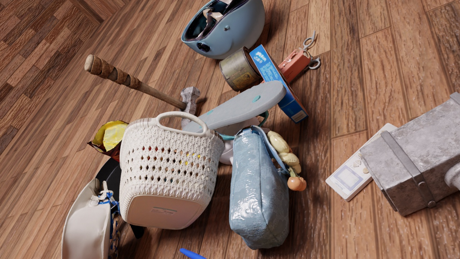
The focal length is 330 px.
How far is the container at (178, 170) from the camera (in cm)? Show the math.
Opposite edges: (173, 111), (173, 230)
Actual size across the line of sight ≈ 22.3 cm
Size in pixels = 230 − 111 = 119 px
Distance = focal length × actual size / size in pixels = 330 × 22.3 / 119 = 61.8 cm
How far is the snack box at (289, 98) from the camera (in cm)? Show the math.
Opposite edges: (254, 49), (300, 121)
Actual size across the line of sight ≈ 17.1 cm
Size in pixels = √((300 − 254)² + (121 − 49)²) = 85 px
Distance = focal length × actual size / size in pixels = 330 × 17.1 / 85 = 66.4 cm
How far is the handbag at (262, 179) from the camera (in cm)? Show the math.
Opposite edges: (258, 126), (256, 249)
Actual size across the line of sight ≈ 19.7 cm
Size in pixels = √((258 − 256)² + (249 − 126)²) = 123 px
Distance = focal length × actual size / size in pixels = 330 × 19.7 / 123 = 52.9 cm
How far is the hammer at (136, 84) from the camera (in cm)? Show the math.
Opposite edges: (84, 66), (195, 101)
Actual size across the line of sight ≈ 29.0 cm
Size in pixels = √((195 − 84)² + (101 − 66)²) = 116 px
Distance = focal length × actual size / size in pixels = 330 × 29.0 / 116 = 82.5 cm
